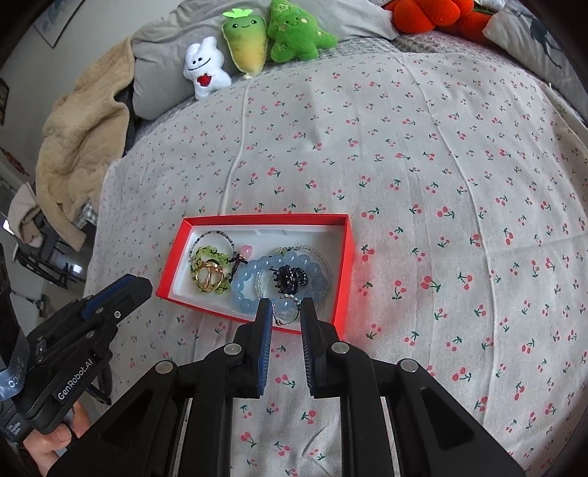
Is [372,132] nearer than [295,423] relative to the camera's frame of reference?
No

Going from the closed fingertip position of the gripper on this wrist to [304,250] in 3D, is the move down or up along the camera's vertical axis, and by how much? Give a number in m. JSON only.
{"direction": "up", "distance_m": 0.034}

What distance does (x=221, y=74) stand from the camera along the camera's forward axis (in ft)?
1.478

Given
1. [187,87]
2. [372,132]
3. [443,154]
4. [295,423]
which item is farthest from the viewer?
[187,87]

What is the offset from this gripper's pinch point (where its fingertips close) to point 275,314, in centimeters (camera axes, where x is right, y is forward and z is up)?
(-1.0, 3.3, -1.3)

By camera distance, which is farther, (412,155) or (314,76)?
(314,76)

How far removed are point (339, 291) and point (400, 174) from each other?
153 millimetres

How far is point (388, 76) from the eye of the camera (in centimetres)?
25.6

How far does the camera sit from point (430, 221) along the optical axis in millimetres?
185

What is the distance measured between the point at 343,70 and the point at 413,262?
0.326m

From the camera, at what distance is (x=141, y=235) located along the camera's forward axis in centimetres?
35.6

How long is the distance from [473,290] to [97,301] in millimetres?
298

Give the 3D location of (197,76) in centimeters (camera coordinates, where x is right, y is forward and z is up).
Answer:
(-24.3, 44.3, 46.2)

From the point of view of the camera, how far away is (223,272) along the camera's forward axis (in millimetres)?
208

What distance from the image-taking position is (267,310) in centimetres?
10.8

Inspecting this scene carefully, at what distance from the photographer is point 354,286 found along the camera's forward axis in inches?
7.60

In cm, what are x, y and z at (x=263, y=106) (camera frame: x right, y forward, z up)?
(-4.1, 33.0, 24.0)

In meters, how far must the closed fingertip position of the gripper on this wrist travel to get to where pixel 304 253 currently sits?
0.065

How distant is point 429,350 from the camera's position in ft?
0.461

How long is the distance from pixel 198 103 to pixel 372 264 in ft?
1.622

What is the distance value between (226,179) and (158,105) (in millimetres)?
625

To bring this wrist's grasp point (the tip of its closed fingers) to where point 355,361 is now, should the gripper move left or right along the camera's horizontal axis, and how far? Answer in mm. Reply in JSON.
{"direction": "right", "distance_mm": 22}

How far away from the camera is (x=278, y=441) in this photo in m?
0.148

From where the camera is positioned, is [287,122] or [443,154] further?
[287,122]

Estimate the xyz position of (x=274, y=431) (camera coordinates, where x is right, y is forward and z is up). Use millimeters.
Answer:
(-12, 155, -168)

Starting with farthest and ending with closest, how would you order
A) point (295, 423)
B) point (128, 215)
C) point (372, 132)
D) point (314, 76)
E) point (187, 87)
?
1. point (187, 87)
2. point (128, 215)
3. point (314, 76)
4. point (372, 132)
5. point (295, 423)

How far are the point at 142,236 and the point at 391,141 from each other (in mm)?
429
